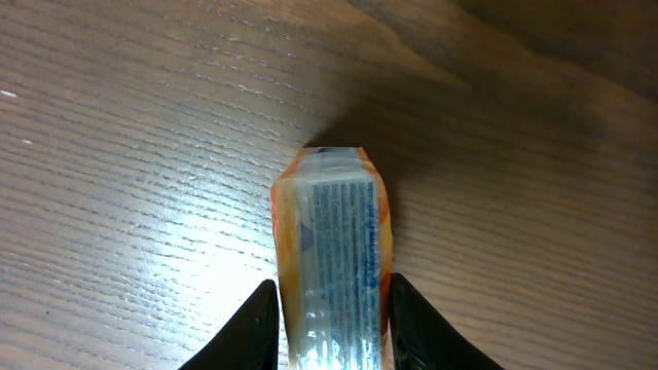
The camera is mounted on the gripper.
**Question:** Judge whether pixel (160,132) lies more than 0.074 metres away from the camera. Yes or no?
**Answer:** Yes

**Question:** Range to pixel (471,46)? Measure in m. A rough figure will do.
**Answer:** About 0.12 metres

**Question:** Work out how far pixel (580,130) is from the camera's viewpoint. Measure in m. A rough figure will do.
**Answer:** About 0.13 metres

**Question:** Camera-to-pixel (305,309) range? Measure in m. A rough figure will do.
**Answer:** About 0.08 metres

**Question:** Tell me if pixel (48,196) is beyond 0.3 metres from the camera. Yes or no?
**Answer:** No

